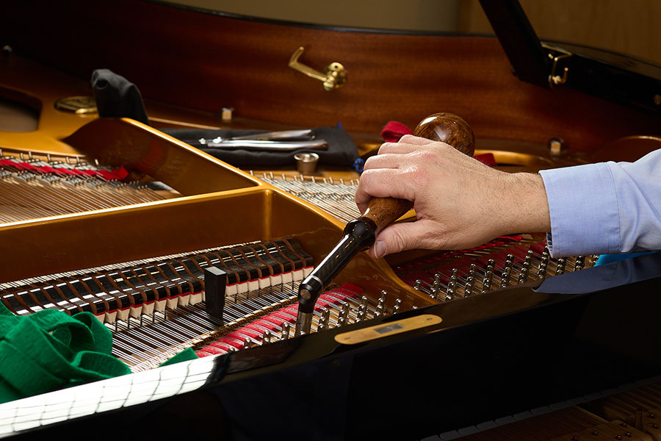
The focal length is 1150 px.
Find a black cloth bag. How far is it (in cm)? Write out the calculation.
Position in the image: (134, 109)
Edge pixels: (94, 95), (352, 164)
Size in pixels = √((352 - 94)² + (164 - 95)²) = 267 px
True size ≈ 40.6 cm
Depth = focal length · true size / size in pixels = 1150 · 40.6 / 267 = 174.9 cm
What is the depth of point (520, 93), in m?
1.97
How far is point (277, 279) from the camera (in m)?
1.30
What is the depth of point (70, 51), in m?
2.20
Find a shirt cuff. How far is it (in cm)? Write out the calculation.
Position in the image: (582, 210)
Edge pixels: (575, 166), (589, 253)
Size in pixels = √((589 - 575)² + (253 - 166)²) = 88 px
True size ≈ 9.1 cm
Depth = focal length · true size / size in pixels = 1150 · 9.1 / 88 = 118.9 cm
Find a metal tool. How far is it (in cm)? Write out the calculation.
Position in the image: (265, 144)
Edge pixels: (199, 141), (327, 145)
Size in pixels = √((327 - 199)² + (145 - 141)²) = 128 px
True size ≈ 19.9 cm
Depth = focal length · true size / size in pixels = 1150 · 19.9 / 128 = 178.8 cm
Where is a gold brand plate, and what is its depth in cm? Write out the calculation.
Position in the image: (387, 329)
Edge pixels: (335, 340), (441, 318)
Size in pixels = √((441 - 335)² + (340 - 318)²) = 108 px
True size ≈ 9.0 cm
Depth = focal length · true size / size in pixels = 1150 · 9.0 / 108 = 95.8 cm
